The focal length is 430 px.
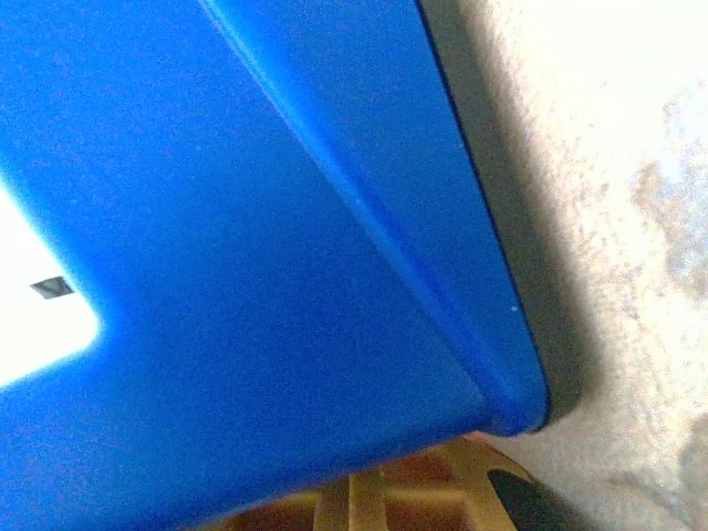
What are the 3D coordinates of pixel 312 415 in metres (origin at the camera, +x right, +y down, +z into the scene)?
(-0.004, 0.013, 0.038)

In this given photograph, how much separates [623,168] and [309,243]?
2.8 centimetres

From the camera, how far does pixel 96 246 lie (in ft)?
0.11

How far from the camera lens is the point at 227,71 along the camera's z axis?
0.123 ft

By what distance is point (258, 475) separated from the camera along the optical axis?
3.7cm

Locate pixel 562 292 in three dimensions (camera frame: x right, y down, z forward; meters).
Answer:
(0.023, 0.003, 0.047)

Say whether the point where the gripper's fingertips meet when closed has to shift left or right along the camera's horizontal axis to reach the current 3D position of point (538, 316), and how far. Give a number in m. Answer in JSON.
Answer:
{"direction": "right", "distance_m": 0.018}

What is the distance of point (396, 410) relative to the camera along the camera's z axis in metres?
0.04

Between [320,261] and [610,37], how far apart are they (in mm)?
31

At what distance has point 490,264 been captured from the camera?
0.04 meters

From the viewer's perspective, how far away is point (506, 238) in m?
0.04

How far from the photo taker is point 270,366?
0.04 m

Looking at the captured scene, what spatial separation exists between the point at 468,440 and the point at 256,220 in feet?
0.18

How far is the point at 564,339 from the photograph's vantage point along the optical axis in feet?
0.15

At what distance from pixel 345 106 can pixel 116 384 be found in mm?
31

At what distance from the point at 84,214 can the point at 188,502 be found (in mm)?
25

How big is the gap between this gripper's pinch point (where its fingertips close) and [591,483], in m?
0.05

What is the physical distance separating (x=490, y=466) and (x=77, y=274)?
60mm

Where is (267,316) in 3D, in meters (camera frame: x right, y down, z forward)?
(-0.008, 0.005, 0.037)

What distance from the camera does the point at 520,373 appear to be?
41mm

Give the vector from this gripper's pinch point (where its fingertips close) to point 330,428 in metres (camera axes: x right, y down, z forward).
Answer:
(-0.003, -0.021, -0.055)
